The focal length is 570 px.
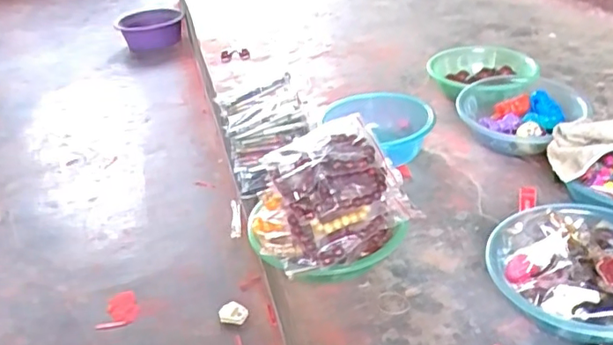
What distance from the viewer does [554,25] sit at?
1598 millimetres

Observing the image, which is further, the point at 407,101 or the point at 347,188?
the point at 407,101

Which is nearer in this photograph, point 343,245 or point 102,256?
point 343,245

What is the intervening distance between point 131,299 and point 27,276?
0.284 metres

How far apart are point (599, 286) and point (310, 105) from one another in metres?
0.740

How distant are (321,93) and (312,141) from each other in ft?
1.727

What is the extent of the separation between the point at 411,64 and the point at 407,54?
0.152 feet

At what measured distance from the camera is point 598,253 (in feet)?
2.339

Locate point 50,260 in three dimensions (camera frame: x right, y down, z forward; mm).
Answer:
(-566, 196, 1254)

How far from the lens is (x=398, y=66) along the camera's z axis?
4.506 ft

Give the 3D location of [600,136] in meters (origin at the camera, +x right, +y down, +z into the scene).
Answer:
(0.456, -0.055, 0.879)

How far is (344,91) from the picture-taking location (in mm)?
1324

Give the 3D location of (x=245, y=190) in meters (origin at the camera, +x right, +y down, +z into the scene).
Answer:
(-0.112, 0.033, 1.039)

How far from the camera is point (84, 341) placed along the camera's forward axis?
104.4cm

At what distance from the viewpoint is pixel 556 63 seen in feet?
4.535

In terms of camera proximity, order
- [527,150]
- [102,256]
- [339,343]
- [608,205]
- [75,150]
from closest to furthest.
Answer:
[339,343] → [608,205] → [527,150] → [102,256] → [75,150]

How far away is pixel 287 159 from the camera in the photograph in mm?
802

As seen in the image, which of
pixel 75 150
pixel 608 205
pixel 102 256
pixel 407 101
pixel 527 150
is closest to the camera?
pixel 608 205

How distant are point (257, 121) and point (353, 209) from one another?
38.8 cm

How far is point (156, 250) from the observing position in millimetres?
1219

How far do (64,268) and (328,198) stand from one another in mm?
734

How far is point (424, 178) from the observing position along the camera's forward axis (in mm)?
1030
